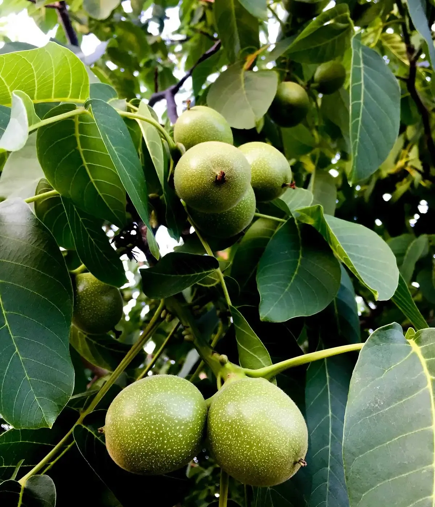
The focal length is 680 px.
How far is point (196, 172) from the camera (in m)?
0.365
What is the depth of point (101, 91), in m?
0.415
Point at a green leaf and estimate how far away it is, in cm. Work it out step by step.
Location: (124, 159)
Endpoints: (96, 99), (158, 255)
Size in pixels = √((158 - 96)² + (255 - 99)²) = 168 px
Physical size ≈ 8.6 cm
Depth = focal length · physical size / size in pixels = 680 · 8.6 / 168 = 34.8 cm
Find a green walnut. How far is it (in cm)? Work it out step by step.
Location: (257, 432)
Endpoints: (228, 384), (284, 480)
Size in pixels = √((284 - 228)² + (480 - 384)²) = 111 px
Physical size ≈ 5.2 cm
Depth = focal length · physical size / size in pixels = 680 · 5.2 / 111 = 31.9 cm
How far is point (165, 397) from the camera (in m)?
0.326
